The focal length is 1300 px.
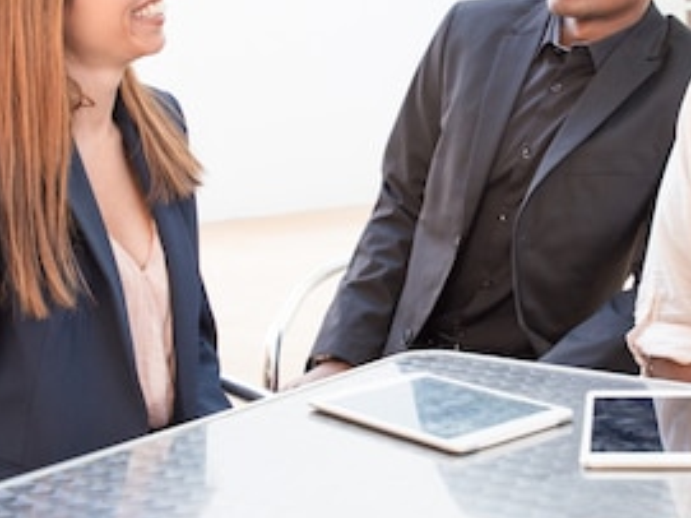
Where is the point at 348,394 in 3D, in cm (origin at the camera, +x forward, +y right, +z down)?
(137, 0, 14)

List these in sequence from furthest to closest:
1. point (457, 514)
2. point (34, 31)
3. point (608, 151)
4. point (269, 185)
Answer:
point (269, 185)
point (608, 151)
point (34, 31)
point (457, 514)

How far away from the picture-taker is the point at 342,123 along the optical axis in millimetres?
10168

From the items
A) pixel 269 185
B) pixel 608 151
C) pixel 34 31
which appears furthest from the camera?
pixel 269 185

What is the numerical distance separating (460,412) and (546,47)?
1.29 m

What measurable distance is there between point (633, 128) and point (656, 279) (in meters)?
0.60

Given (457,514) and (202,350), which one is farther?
(202,350)

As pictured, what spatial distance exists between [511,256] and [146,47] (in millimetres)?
764

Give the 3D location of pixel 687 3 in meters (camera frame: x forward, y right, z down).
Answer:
(10.20, 2.76, -2.06)

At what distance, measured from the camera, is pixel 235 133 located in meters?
9.62

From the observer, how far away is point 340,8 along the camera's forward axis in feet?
32.8

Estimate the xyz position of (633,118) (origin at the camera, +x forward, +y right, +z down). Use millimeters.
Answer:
(2217, 501, -243)

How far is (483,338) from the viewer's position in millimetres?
2334

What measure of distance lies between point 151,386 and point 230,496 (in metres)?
0.69

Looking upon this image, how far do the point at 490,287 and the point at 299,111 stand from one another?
304 inches

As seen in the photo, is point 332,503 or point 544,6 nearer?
point 332,503

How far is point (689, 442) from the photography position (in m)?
1.13

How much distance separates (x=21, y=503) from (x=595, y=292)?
4.39ft

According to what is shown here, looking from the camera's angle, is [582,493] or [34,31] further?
[34,31]

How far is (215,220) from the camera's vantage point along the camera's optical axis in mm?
9574

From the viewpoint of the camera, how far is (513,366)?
148cm

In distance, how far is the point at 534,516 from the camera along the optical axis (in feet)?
3.30

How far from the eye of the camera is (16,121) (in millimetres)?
1674
